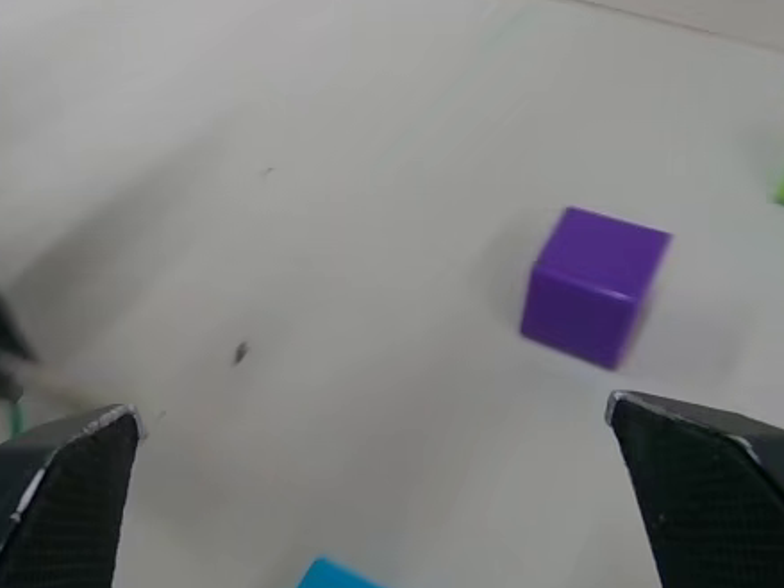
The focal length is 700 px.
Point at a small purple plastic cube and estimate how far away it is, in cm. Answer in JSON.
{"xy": [592, 276], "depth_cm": 17.8}
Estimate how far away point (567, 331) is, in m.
0.191
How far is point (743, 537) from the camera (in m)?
0.072
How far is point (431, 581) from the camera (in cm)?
16.2
